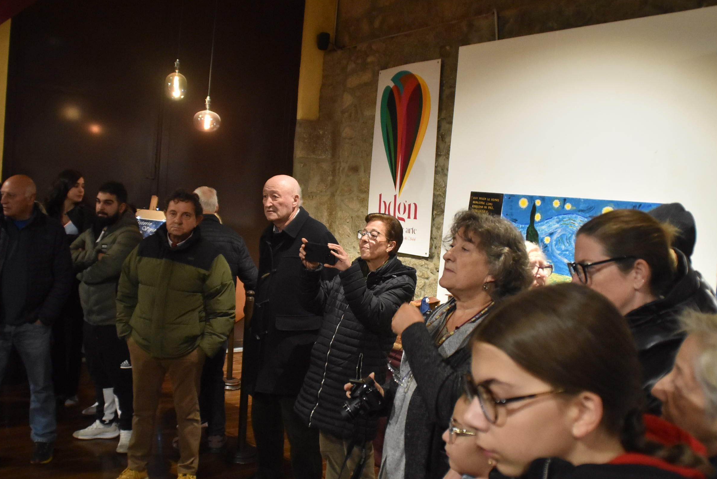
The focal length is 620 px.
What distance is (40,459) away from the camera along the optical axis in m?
3.57

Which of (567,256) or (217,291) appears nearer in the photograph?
(217,291)

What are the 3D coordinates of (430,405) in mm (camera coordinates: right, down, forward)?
(184, 427, 1570)

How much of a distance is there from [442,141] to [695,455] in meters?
4.81

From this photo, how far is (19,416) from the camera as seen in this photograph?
4.35 meters

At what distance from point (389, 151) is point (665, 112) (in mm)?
2771

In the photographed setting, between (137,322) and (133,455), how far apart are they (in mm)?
734

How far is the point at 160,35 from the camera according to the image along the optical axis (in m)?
6.21

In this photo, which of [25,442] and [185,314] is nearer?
[185,314]

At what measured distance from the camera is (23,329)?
138 inches

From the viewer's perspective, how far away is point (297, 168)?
22.9ft

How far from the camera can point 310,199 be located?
22.7 feet

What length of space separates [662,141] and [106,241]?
3.58 metres

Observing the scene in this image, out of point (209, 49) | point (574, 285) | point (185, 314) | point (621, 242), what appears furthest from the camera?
point (209, 49)

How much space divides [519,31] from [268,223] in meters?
3.42

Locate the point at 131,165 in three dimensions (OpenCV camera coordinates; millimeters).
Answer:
(-2224, -728, 6140)

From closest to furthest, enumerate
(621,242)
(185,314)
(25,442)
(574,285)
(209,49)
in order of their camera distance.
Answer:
1. (574,285)
2. (621,242)
3. (185,314)
4. (25,442)
5. (209,49)

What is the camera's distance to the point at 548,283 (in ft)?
11.2

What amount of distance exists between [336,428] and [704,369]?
193 cm

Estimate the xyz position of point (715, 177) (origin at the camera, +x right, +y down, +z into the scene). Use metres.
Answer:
(2.07, -0.36, 3.50)

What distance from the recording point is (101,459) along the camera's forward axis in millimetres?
3699

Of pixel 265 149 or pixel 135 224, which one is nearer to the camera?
pixel 135 224

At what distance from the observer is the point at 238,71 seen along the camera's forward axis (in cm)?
666
